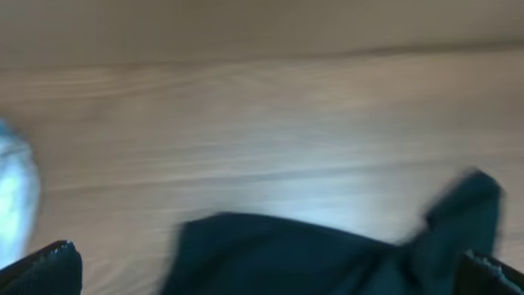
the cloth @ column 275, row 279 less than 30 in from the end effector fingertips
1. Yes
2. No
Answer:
1.
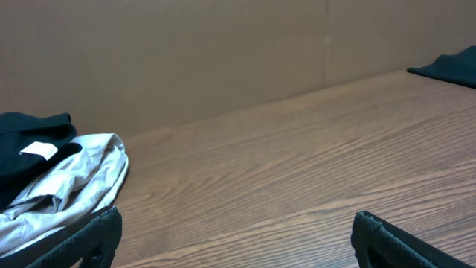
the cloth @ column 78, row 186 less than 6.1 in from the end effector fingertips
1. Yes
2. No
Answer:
2.
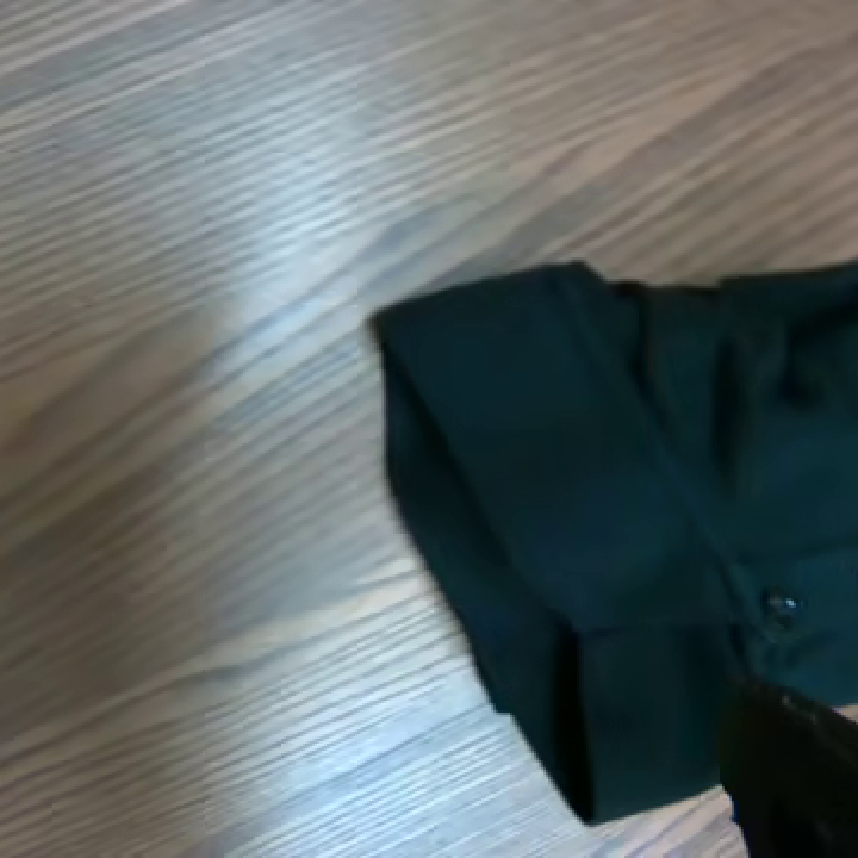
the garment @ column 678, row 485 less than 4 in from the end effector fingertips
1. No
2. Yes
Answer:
1.
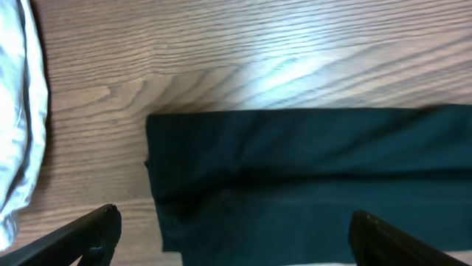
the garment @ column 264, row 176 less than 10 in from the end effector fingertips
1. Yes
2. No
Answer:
1.
